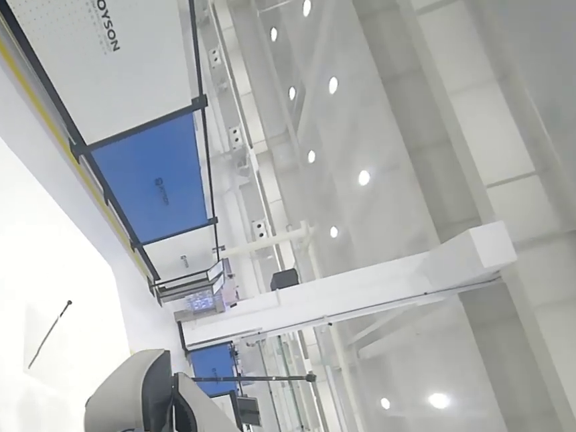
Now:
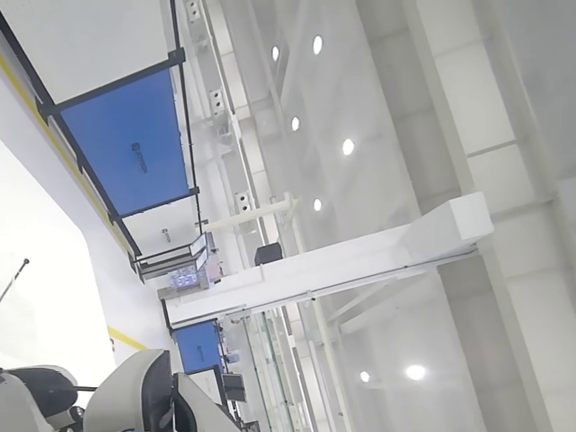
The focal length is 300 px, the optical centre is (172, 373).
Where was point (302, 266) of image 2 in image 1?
[318, 291]
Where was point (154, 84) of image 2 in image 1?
[178, 125]
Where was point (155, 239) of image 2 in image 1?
[173, 265]
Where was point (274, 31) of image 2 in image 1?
[291, 73]
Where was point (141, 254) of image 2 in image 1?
[160, 279]
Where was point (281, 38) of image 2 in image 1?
[298, 80]
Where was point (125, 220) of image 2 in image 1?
[146, 247]
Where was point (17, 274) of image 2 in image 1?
[61, 314]
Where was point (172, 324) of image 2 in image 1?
[188, 346]
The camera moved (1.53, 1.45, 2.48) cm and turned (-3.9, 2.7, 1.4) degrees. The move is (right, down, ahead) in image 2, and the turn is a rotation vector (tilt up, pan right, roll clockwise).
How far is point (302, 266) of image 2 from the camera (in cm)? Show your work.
Same point in image 1: (318, 291)
Lens distortion: small
With the camera's turn undone = (318, 291) rotated by (3.9, -2.7, -1.4) degrees = (302, 267)
Parallax in y = 267 − 266 = 1 px, too small to triangulate
Depth by eye ≈ 343.9 cm
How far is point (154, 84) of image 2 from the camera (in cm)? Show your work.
Same point in image 1: (178, 125)
Lens distortion: small
With the camera's turn undone = (178, 125) rotated by (3.9, -2.7, -1.4) degrees = (157, 88)
Parallax in y = 88 − 84 = 4 px, too small to triangulate
Depth by eye ≈ 185.5 cm
